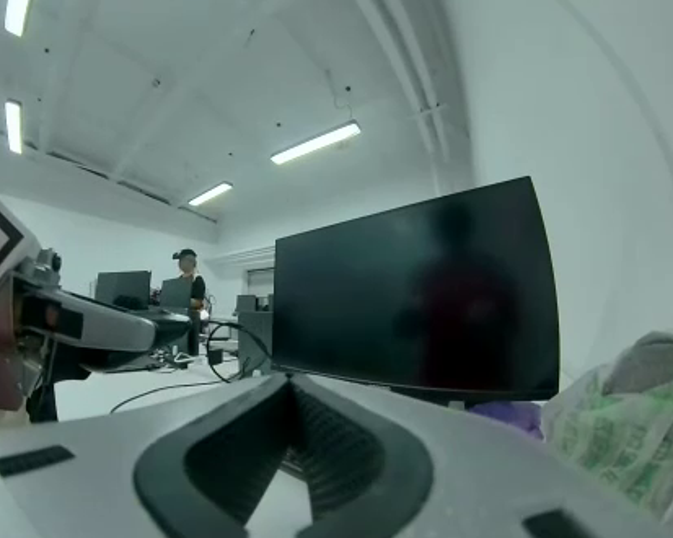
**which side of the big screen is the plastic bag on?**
The plastic bag is to the right of the big screen.

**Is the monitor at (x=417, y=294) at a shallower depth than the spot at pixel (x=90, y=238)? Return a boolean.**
True

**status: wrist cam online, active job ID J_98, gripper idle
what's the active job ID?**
The active job ID is J_98.

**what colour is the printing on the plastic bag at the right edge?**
The printing on the bag is green.

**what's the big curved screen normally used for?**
It's normally used for displaying output from a computer.

